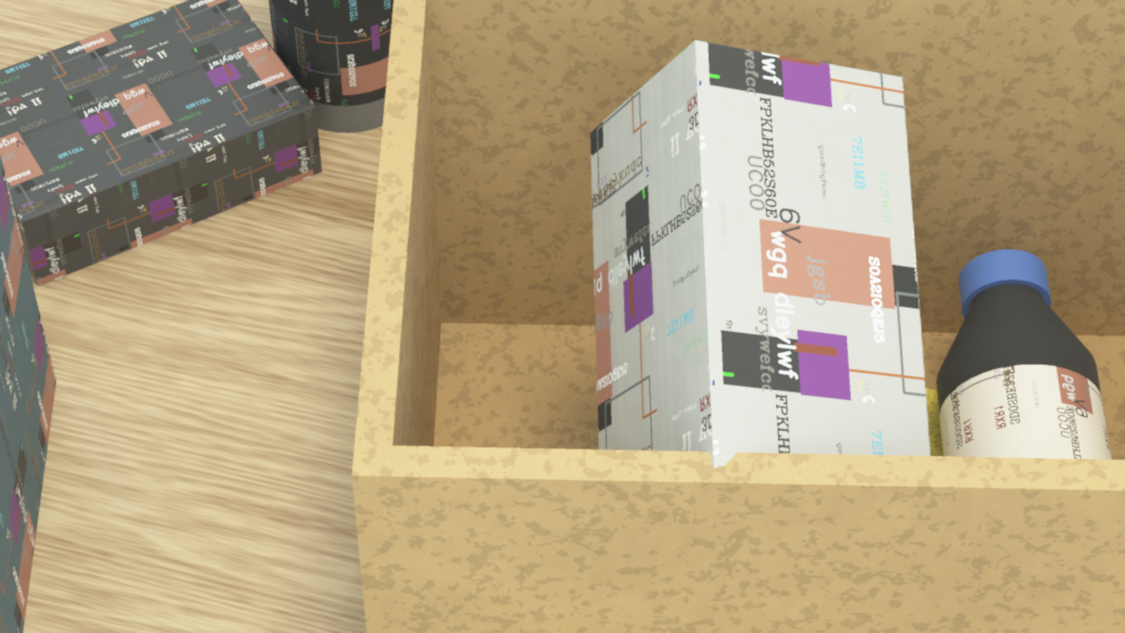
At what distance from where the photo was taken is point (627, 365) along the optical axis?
0.654 m

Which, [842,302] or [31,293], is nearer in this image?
[842,302]

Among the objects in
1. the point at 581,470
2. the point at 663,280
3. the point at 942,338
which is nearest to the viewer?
the point at 581,470

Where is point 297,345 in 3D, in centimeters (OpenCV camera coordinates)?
(-9.7, 1.0, 84.1)

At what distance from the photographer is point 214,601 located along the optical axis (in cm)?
77.0

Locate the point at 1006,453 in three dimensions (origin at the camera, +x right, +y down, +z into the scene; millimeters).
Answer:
(139, 43, 720)

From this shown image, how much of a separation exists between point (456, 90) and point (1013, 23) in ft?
0.590

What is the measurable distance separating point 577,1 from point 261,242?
204 mm

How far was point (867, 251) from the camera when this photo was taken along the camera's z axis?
2.094ft

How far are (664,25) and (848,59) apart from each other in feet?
0.200

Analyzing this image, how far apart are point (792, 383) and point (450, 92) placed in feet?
0.634

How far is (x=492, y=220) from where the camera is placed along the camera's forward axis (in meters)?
0.802

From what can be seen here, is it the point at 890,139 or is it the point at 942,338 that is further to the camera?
the point at 942,338

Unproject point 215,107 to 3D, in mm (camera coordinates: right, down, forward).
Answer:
(-130, -78, 866)

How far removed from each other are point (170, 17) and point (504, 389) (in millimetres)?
207

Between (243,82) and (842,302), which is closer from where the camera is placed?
(842,302)

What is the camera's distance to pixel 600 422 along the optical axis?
0.666 m

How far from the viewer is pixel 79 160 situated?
2.781ft

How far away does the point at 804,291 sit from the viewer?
0.626m

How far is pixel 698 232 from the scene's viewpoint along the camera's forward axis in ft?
2.040

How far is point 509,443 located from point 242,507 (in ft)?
0.313

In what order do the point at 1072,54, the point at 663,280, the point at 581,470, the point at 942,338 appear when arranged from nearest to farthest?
the point at 581,470 < the point at 663,280 < the point at 1072,54 < the point at 942,338

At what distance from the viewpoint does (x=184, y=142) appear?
0.854 meters
